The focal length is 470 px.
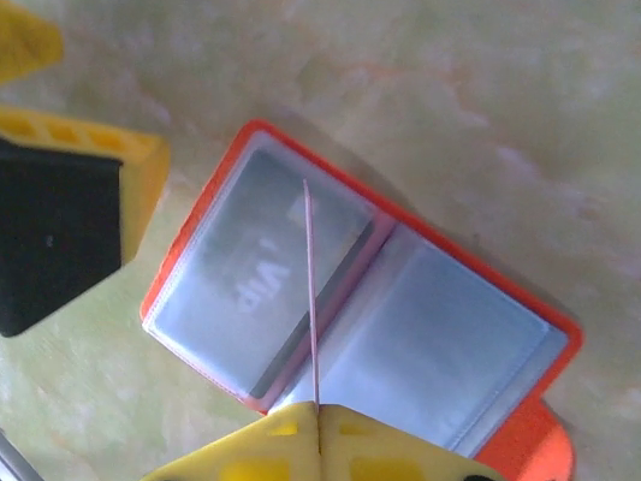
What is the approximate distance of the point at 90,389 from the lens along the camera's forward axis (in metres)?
0.227

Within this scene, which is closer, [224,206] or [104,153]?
[104,153]

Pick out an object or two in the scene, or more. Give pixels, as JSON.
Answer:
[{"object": "credit card", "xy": [310, 304]}]

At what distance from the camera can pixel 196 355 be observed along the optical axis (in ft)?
0.651

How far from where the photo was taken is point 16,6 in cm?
18.9

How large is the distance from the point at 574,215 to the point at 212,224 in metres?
0.136

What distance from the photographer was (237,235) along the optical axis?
0.190 meters

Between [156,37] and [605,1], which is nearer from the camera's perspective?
[605,1]

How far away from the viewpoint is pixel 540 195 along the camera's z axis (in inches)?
6.62

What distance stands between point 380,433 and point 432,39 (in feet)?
0.493

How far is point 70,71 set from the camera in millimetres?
223

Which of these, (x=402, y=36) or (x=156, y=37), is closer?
(x=402, y=36)

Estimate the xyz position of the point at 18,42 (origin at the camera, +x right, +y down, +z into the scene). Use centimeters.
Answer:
(-12.5, -8.2, 19.0)

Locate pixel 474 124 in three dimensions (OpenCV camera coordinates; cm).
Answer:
(5.7, -4.3, 17.4)

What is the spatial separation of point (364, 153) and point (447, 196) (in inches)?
1.42

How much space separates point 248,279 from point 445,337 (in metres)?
0.080

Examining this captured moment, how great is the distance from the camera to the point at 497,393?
0.166 metres

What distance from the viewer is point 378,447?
0.072 m
